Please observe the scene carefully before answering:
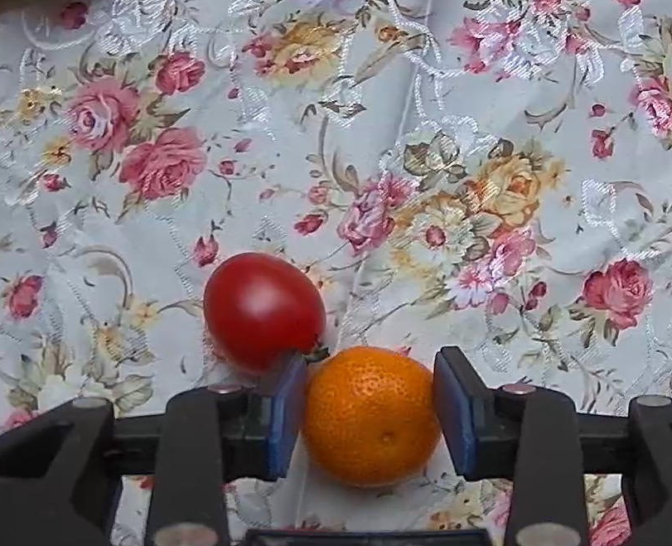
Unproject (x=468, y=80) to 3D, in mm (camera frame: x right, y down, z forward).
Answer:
(44, -63, 195)

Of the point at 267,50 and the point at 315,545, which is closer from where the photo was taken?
the point at 315,545

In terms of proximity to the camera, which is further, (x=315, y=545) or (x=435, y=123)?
(x=435, y=123)

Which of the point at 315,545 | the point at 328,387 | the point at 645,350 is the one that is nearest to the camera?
the point at 315,545

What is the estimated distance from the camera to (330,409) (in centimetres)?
16.0

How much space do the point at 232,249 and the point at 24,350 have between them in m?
0.081

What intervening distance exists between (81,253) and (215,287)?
5.6 cm

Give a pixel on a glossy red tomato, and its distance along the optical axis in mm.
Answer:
[263,311], 165 mm

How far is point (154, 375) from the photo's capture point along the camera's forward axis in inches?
7.42

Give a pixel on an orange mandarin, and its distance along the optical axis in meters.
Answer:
(371, 414), 0.158 meters

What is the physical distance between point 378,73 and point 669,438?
15.3 centimetres

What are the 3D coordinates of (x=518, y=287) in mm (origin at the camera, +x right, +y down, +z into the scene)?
(56, 5, 186)

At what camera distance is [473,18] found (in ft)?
0.646

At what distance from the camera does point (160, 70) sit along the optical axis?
196 mm

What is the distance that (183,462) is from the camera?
74mm

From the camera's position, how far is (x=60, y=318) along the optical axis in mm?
190

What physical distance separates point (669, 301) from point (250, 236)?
0.459ft

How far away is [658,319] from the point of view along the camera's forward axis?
18.6 centimetres

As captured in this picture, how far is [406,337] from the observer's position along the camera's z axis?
188 mm

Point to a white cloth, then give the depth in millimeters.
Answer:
[520,41], 195 millimeters
